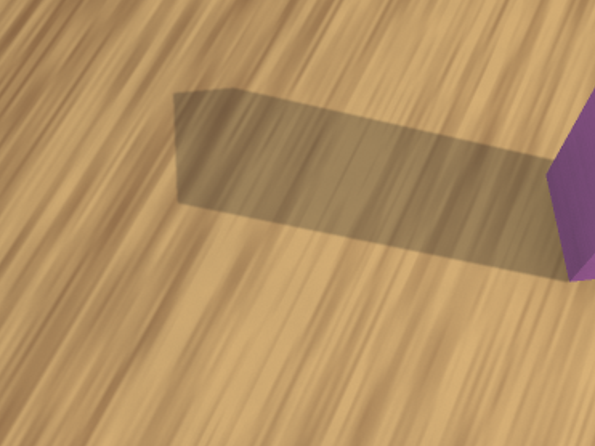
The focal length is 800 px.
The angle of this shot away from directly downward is 22 degrees.
